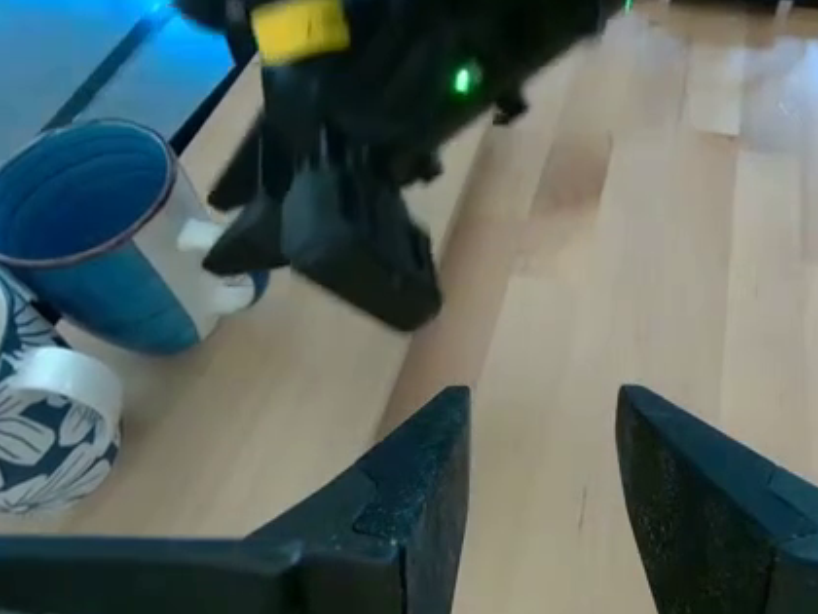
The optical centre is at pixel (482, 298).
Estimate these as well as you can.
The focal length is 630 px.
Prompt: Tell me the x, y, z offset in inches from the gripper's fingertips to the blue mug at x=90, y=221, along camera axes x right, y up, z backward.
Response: (-8.1, 2.3, -8.0)

